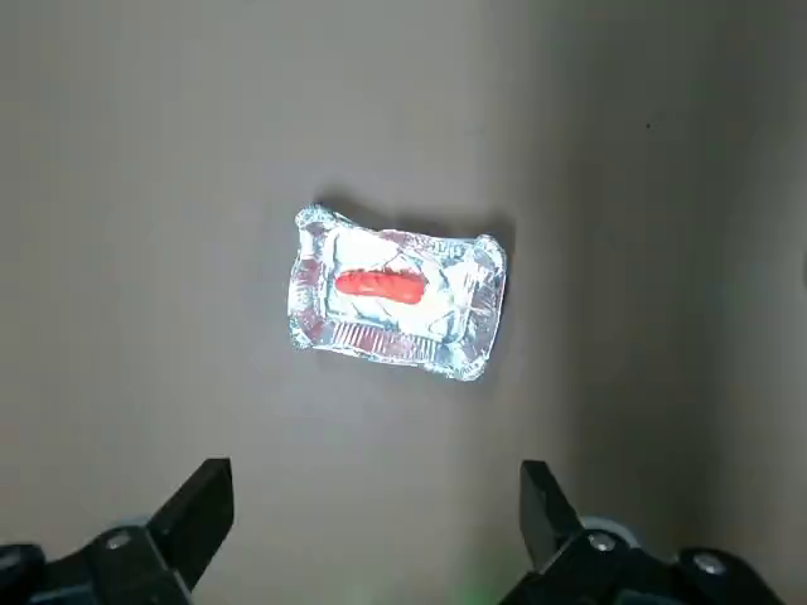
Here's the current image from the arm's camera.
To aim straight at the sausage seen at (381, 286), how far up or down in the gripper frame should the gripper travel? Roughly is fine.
3 cm up

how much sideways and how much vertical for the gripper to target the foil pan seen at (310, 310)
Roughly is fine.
10 cm to the left and 0 cm up

